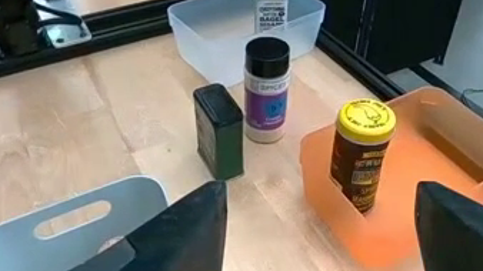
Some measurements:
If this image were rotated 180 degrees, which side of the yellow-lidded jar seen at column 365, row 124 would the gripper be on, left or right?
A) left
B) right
B
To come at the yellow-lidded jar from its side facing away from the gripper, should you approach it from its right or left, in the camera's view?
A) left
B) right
B
